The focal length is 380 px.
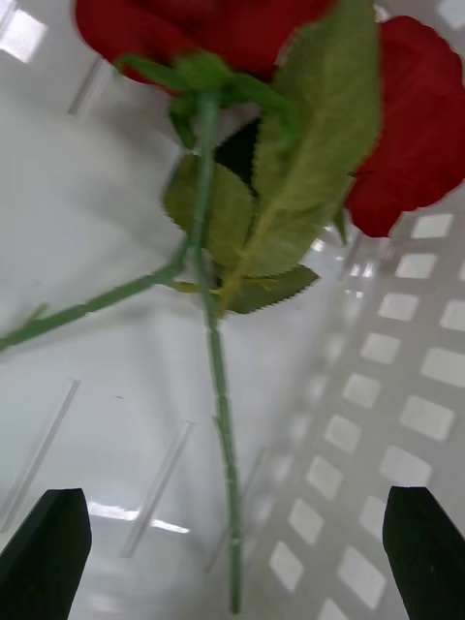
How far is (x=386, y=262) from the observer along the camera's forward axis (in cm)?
22.1

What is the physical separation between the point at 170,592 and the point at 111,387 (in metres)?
0.114

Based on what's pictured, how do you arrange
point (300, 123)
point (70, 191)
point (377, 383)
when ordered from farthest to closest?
point (377, 383)
point (70, 191)
point (300, 123)

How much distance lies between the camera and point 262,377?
202 mm

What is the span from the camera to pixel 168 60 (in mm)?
124

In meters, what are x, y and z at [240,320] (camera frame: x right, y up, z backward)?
(0.007, -0.004, -0.194)

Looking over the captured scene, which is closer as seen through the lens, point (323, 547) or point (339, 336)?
point (323, 547)

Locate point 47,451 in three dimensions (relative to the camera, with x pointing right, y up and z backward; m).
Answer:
(-0.079, -0.062, -0.167)

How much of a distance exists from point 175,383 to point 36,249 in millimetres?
85

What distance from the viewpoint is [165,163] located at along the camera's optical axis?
17.0 centimetres

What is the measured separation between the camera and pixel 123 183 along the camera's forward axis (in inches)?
6.54

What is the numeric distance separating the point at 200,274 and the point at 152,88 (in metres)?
0.086

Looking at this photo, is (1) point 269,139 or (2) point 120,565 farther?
(2) point 120,565

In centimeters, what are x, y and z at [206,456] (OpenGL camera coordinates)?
(-1.1, -7.4, -19.4)

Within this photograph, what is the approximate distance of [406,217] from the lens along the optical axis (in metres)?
0.223

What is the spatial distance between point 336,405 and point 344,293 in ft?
0.210

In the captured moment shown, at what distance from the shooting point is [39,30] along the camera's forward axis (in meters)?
0.154

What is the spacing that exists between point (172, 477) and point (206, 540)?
0.139ft

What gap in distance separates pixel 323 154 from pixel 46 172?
0.366 feet

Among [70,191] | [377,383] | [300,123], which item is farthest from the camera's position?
[377,383]

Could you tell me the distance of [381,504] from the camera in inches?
6.70

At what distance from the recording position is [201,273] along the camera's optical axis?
16.3cm

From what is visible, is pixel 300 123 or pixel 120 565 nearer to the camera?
pixel 300 123
